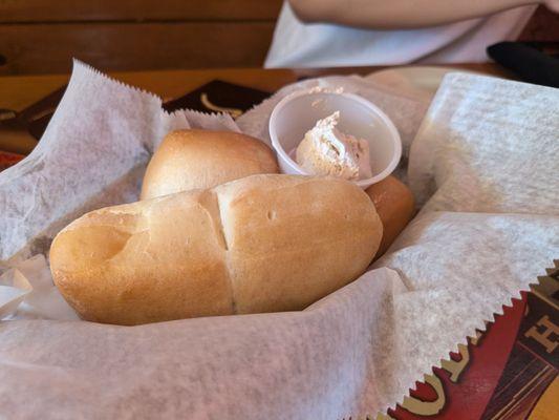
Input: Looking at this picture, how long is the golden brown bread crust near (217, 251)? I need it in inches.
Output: 5.3 in
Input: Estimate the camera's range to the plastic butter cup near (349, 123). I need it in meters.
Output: 0.404 m
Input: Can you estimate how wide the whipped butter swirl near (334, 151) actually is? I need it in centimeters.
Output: 3.5 cm
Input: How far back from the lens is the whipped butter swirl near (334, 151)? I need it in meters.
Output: 0.360 m
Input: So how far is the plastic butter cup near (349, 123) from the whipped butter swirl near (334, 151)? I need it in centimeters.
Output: 4.9 cm
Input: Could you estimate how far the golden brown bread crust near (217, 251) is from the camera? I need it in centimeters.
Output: 31.4 cm
